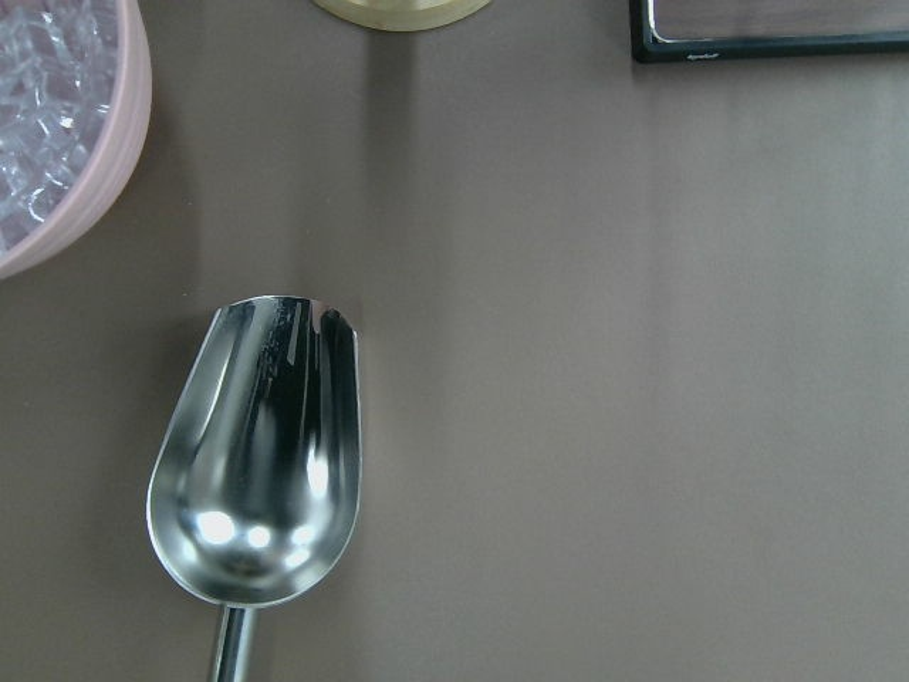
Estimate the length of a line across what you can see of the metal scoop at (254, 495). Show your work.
Physical span ~ 14.8 cm
Edge pixels: (217, 603), (320, 307)
Apparent span = sqrt((320 - 217)**2 + (603 - 307)**2) = 313 px
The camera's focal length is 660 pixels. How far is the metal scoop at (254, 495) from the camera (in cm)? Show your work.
Distance = focal length * physical span / apparent span = 660 * 14.8 / 313 = 31.2 cm
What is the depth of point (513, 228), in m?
0.349
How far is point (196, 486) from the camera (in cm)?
31.5
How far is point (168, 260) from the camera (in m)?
0.343
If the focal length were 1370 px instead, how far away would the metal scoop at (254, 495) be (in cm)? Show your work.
Distance = focal length * physical span / apparent span = 1370 * 14.8 / 313 = 64.8 cm
